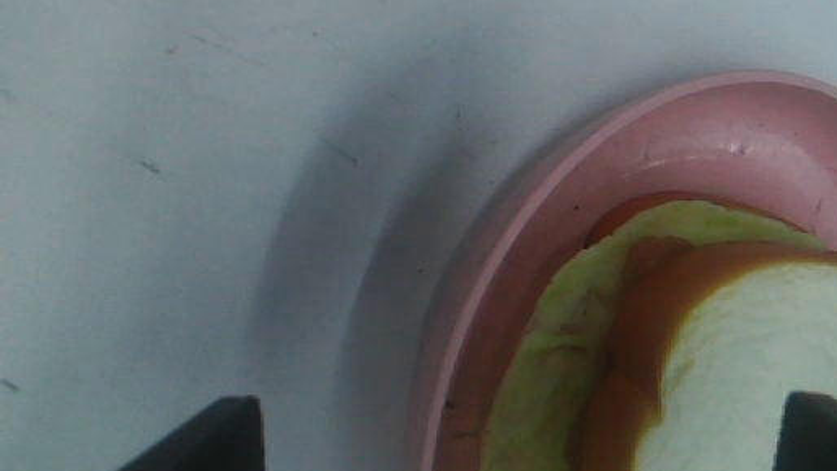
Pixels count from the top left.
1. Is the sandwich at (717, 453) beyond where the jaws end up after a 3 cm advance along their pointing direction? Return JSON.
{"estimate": true}
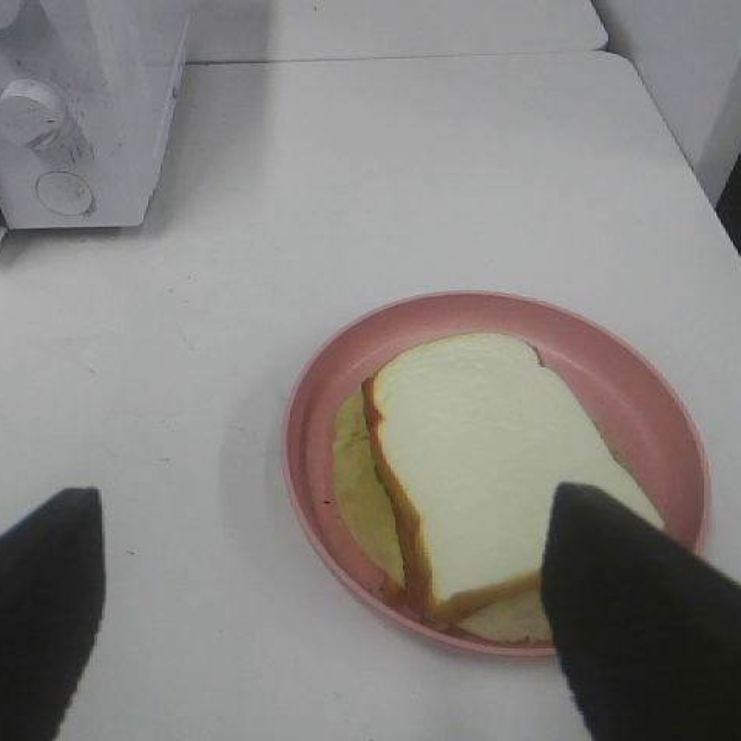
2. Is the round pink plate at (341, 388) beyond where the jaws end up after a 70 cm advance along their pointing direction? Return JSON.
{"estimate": false}
